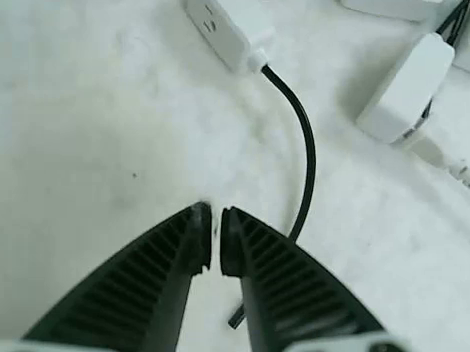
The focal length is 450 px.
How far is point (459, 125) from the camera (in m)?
0.23
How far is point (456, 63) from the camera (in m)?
0.24
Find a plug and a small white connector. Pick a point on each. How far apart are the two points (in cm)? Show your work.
Plug: at (223, 8), depth ≈ 21.4 cm
Small white connector: at (390, 116), depth ≈ 20.7 cm
Difference in the image plane ≈ 9.2 cm
Depth difference = 21.4 - 20.7 = 0.7 cm
Distance = sqrt(difference in the image plane^2 + depth difference^2) = sqrt(9.2^2 + 0.7^2) = 9.2 cm
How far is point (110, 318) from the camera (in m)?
0.09
